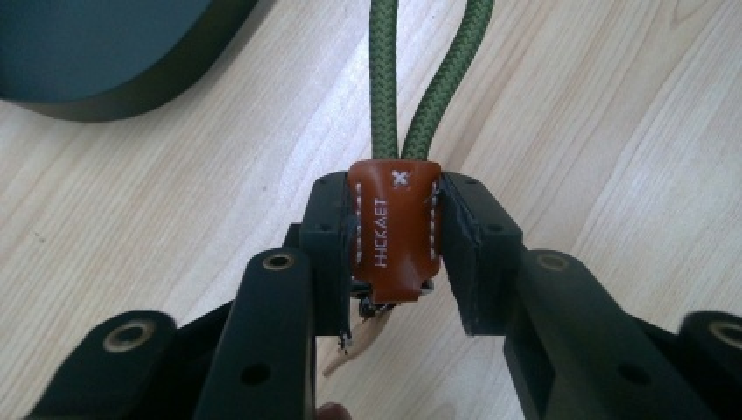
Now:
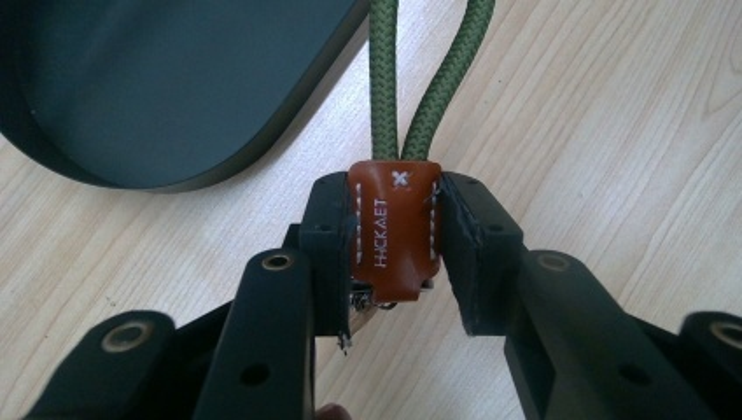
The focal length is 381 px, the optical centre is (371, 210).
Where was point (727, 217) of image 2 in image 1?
[701, 132]
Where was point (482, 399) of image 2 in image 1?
[438, 335]
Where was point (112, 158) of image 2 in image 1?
[40, 87]
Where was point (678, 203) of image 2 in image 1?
[647, 118]
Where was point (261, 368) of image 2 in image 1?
on the gripper
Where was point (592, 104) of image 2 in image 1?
[549, 15]
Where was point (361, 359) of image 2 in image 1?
hidden
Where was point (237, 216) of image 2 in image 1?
[172, 143]
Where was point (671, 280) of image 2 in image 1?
[642, 201]
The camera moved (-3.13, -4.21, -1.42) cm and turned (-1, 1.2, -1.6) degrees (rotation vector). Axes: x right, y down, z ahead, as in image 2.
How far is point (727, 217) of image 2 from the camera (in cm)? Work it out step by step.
In image 1: (701, 132)
Lens distortion: small
With the camera's turn undone = (701, 132) rotated by (1, -1.2, 1.6) degrees = (690, 136)
Disparity in y = 136 - 217 = -81 px
Pixels from centre = 136 - 210 = -74 px
Depth = (focal length * move down - pixels from centre * move ahead) / disparity = (381 * (-4.21) - (-74) * (-1.42)) / (-81) = (-1604.01 - 105.08) / (-81) = -1709.09 / (-81) = 21.1 cm
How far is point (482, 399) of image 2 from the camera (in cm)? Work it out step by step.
In image 1: (438, 335)
Lens distortion: small
With the camera's turn undone = (438, 335) rotated by (1, -1.2, 1.6) degrees = (426, 329)
Disparity in y = 329 - 399 = -70 px
Pixels from centre = 329 - 210 = 119 px
Depth = (focal length * move down - pixels from centre * move ahead) / disparity = (381 * (-4.21) - 119 * (-1.42)) / (-70) = (-1604.01 - (-168.98)) / (-70) = -1435.03 / (-70) = 20.5 cm
